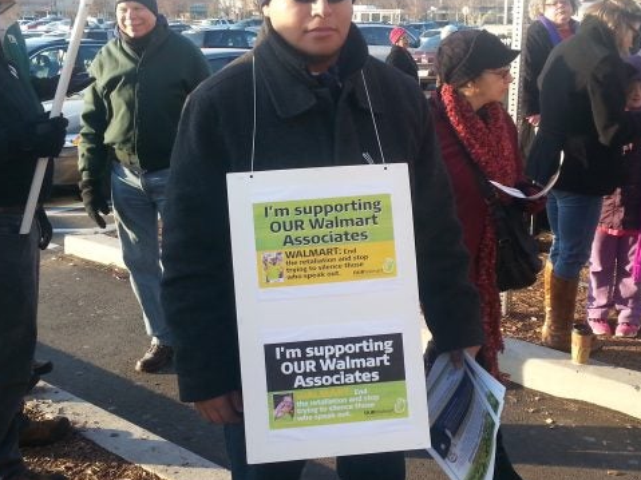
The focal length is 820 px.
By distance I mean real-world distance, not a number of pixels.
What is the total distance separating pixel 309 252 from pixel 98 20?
152ft

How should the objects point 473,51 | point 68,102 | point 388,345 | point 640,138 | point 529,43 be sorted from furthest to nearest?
point 68,102
point 529,43
point 640,138
point 473,51
point 388,345

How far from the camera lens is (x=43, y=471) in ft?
11.2

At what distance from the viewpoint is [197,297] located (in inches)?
84.1

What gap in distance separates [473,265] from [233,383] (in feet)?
4.50

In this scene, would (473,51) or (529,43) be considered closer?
(473,51)

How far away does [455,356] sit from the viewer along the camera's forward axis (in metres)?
2.50

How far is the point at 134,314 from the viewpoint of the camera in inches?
227

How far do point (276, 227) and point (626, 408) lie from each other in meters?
2.83

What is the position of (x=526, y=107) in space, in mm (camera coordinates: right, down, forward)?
(1663, -1070, 6617)

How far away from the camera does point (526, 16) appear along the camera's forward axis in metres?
5.01

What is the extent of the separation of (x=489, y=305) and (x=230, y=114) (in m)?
1.63

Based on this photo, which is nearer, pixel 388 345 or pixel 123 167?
pixel 388 345

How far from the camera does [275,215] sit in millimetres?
2018

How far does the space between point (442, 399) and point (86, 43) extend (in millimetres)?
15715

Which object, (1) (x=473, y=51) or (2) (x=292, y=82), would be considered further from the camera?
(1) (x=473, y=51)

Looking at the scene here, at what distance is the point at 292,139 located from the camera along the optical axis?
6.97 feet

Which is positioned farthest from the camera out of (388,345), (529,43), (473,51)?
(529,43)

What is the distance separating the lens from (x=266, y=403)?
2025 mm

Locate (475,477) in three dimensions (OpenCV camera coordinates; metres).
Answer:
(0.46, 0.70, 2.42)

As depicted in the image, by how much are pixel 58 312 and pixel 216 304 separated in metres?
4.06

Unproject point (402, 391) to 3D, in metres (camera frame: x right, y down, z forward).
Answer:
(0.21, 0.38, 2.10)

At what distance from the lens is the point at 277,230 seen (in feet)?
6.62
